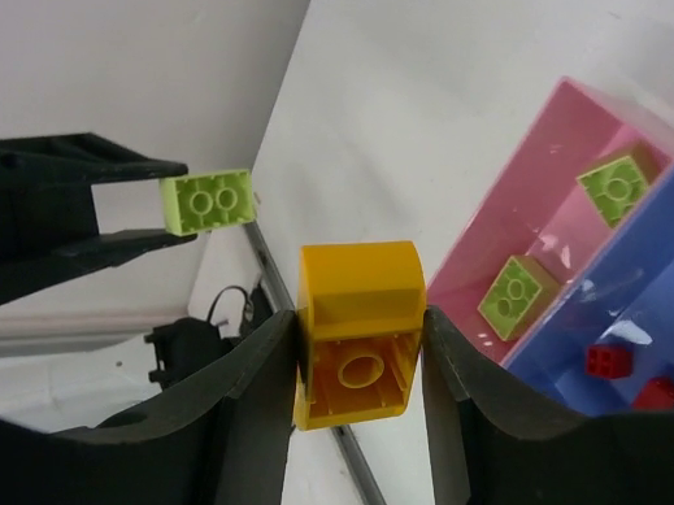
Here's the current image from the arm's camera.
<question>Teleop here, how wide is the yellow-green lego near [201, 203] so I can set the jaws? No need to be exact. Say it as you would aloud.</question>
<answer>Three centimetres</answer>
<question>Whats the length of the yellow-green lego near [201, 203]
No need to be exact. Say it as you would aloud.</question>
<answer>Five centimetres</answer>
